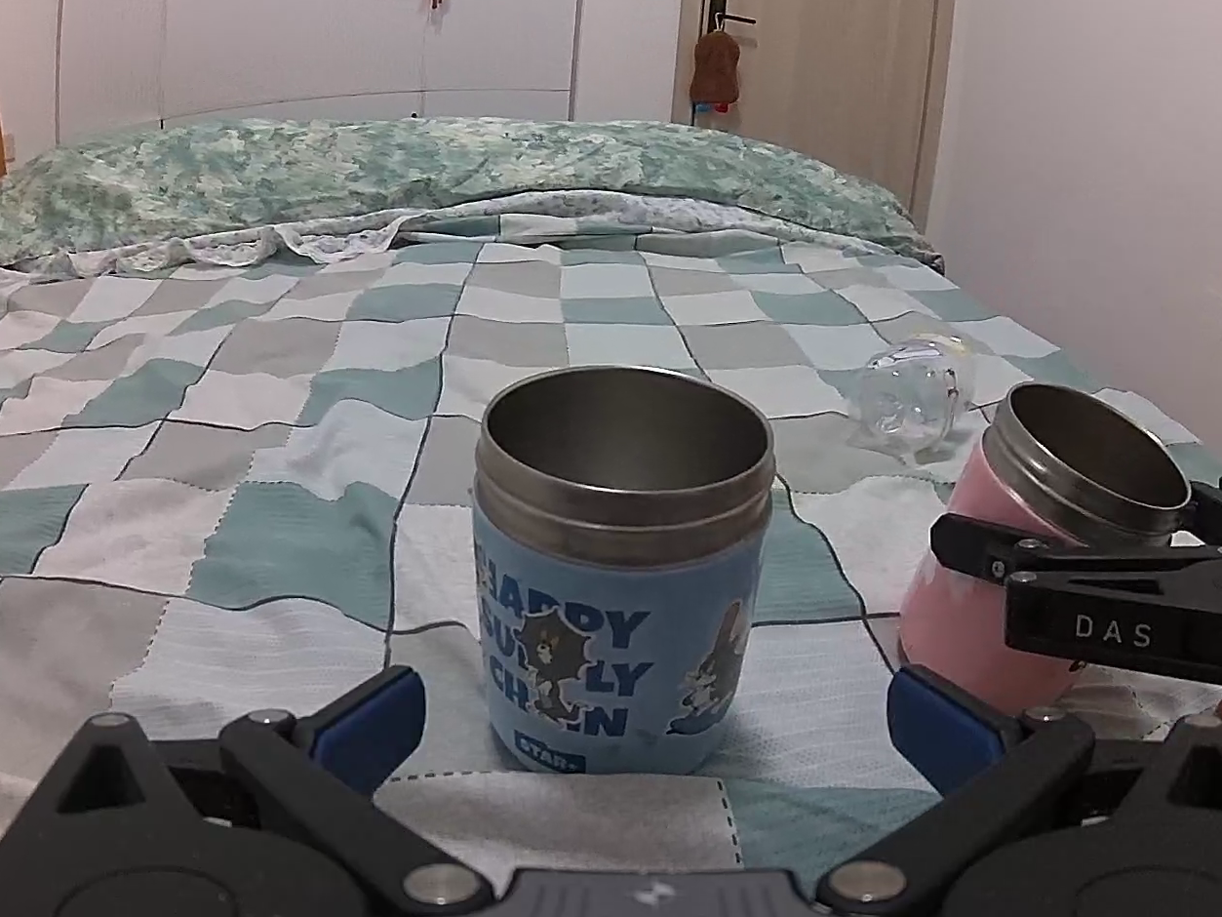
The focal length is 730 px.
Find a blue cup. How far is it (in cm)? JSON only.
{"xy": [620, 562], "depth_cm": 16.2}
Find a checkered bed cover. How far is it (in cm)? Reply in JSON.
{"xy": [175, 464], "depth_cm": 34.5}
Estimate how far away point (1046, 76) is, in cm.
161.9
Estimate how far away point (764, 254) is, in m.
0.918
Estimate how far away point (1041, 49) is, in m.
1.615
